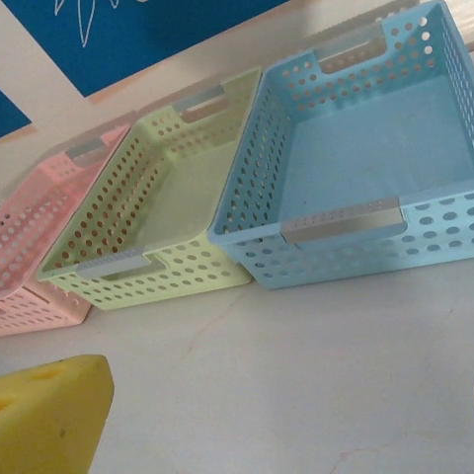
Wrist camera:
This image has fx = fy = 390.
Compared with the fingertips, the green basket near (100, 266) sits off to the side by 7 inches left.
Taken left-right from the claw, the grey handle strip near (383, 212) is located 2 inches right.
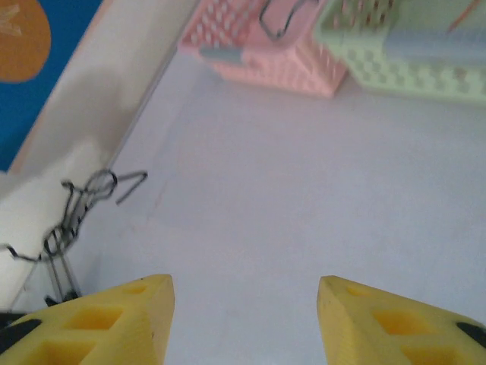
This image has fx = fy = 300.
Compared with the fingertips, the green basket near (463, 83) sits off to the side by 5 inches right.
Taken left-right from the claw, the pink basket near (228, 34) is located 1 inch left.
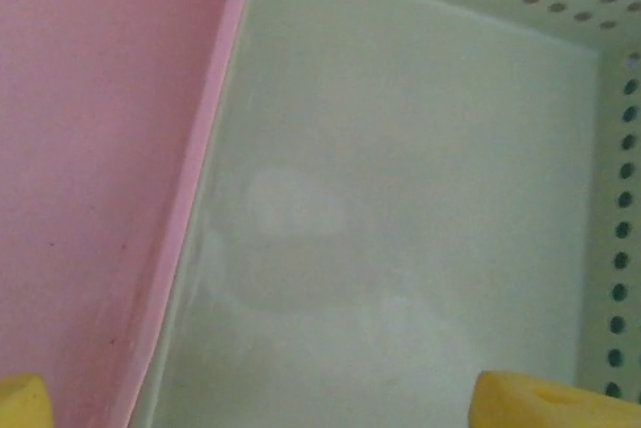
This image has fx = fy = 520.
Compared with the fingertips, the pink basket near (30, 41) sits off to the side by 4 inches left.
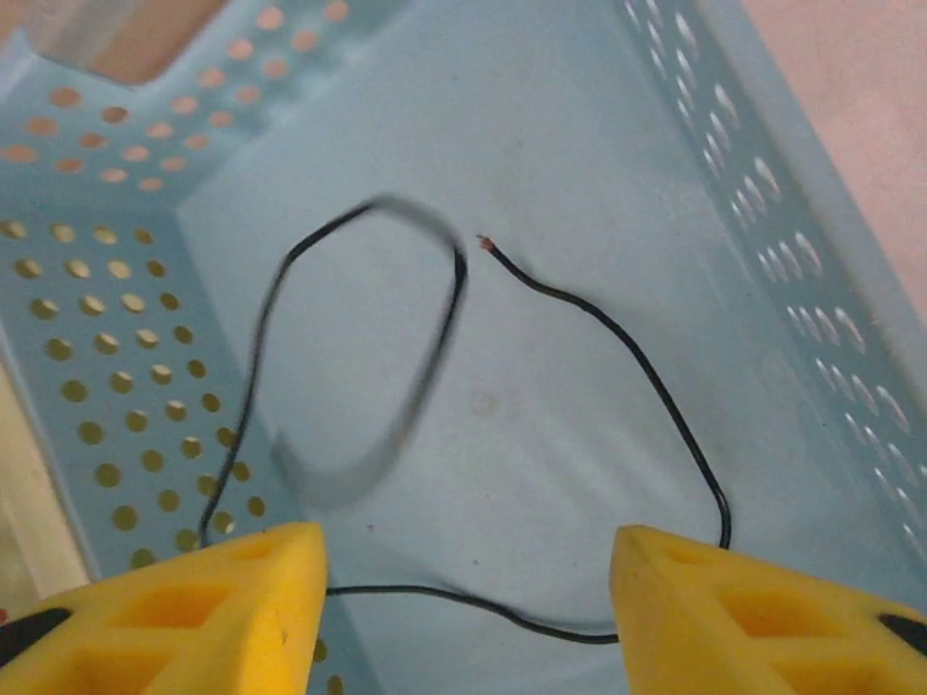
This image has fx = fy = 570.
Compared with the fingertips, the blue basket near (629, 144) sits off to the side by 2 inches right.
